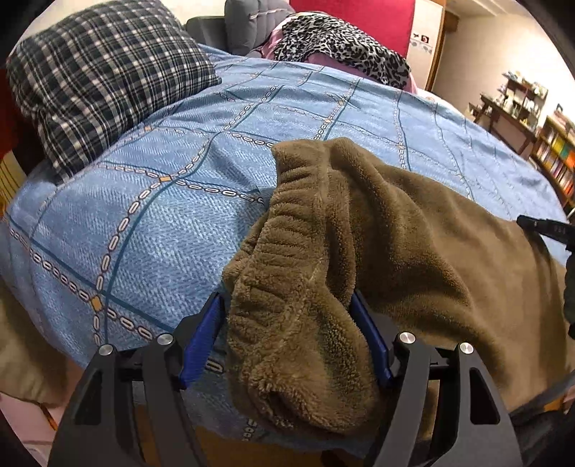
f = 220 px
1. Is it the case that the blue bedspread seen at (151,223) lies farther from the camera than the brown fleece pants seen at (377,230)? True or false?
True.
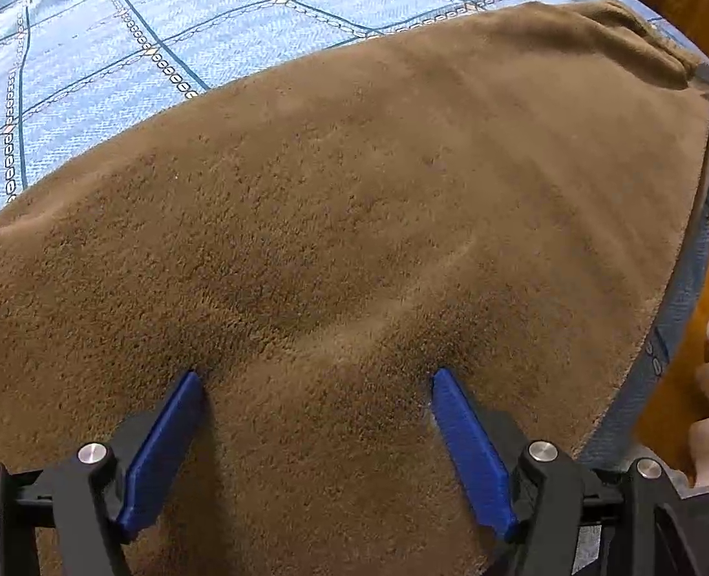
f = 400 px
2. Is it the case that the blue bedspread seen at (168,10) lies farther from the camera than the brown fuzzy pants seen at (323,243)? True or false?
True.
